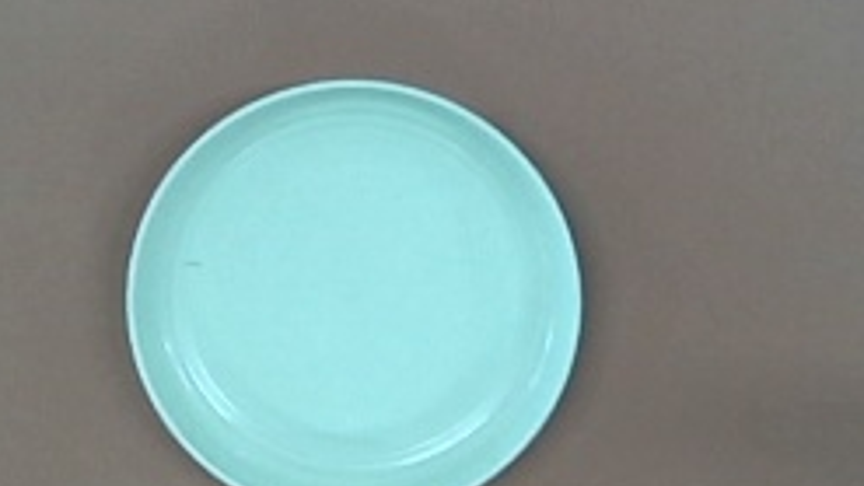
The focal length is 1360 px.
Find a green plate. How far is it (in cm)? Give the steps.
Position in the image: (355, 291)
Endpoints: (127, 300), (578, 300)
Size in pixels = 578 − 127 = 451 px
Real size ≈ 19.9 cm
Depth = focal length × real size / size in pixels = 1360 × 19.9 / 451 = 60.0 cm
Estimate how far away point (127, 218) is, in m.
0.615
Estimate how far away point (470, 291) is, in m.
0.609
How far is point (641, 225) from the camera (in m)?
0.609
